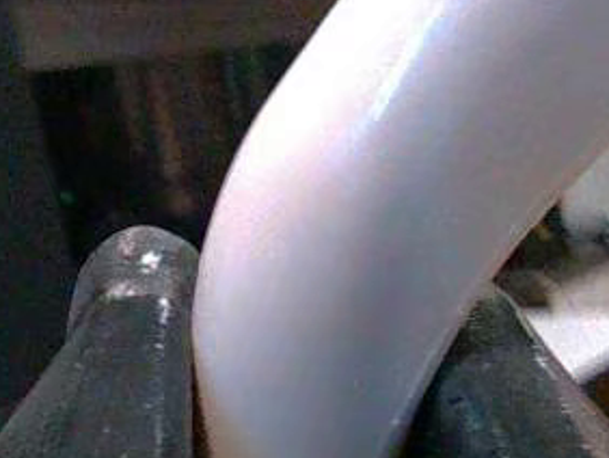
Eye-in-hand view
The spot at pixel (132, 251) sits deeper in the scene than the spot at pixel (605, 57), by 23 mm.
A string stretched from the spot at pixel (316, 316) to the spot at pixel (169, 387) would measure 12 mm.
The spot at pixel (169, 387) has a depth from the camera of 62 mm.
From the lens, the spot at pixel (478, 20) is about 62 mm away.
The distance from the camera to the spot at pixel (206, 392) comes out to 69 mm.
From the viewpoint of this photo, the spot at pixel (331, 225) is 63 mm away.
